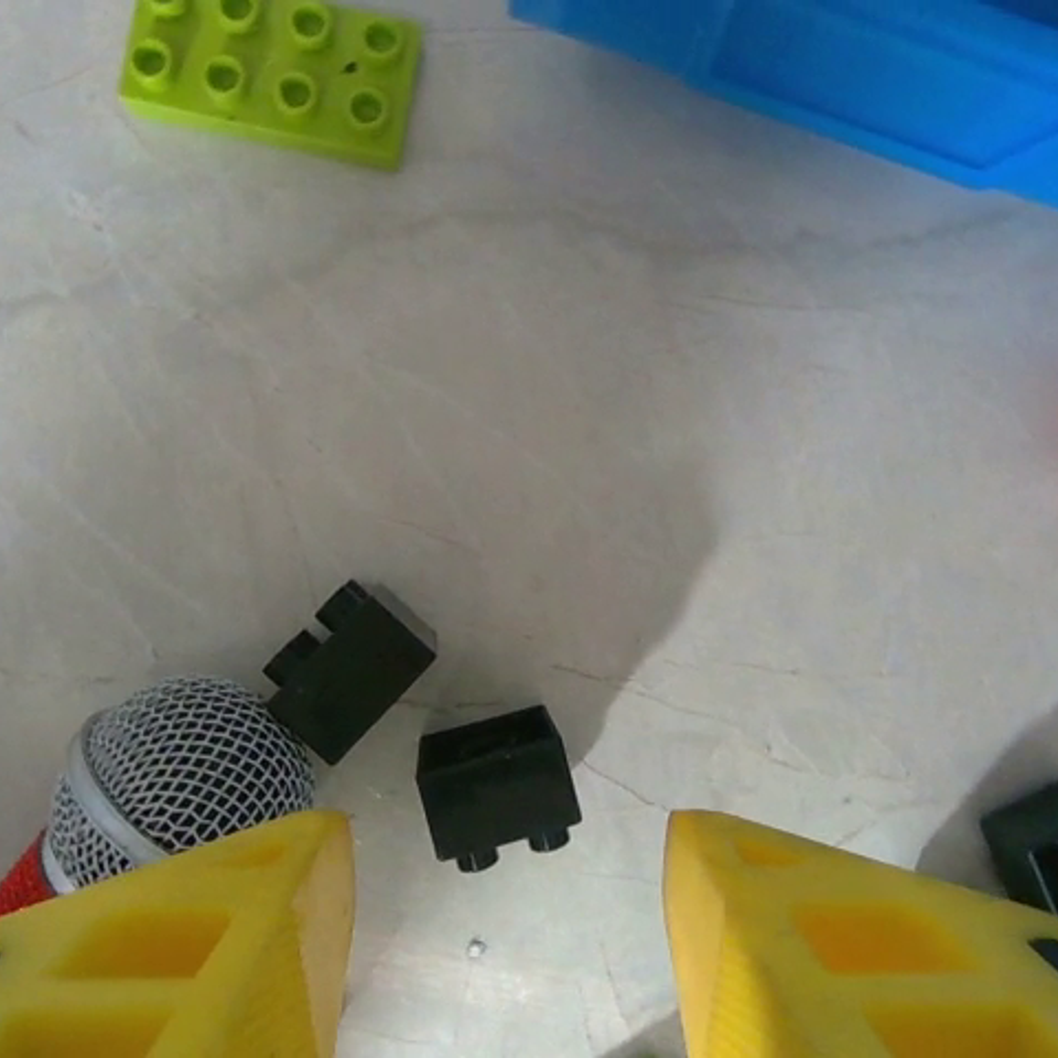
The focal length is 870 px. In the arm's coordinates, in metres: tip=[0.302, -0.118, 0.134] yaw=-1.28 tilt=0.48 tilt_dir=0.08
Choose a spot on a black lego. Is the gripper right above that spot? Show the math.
Black lego: at (497, 785)
Where the gripper would land: (452, 685)
Gap right in the image ≈ 0.008 m
Gap up in the image ≈ -0.016 m
Image right, in the arm's axes = (cos(yaw), sin(yaw)) = (cos(-1.28), sin(-1.28)) = (0.287, -0.958)
Image up, in the arm's axes = (-sin(yaw), cos(yaw)) = (0.958, 0.287)
Move = gap right * image right + gap up * image up = 0.008 * (0.287, -0.958) + (-0.016) * (0.958, 0.287) = (-0.013, -0.012) m
New position = tip + move = (0.302, -0.118) + (-0.013, -0.012) = (0.289, -0.130) m
Length of the move = sqrt((-0.013)^2 + (-0.012)^2) = 0.018 m
Lined up (within 0.02 m)? 0.018 < 0.02, so yes
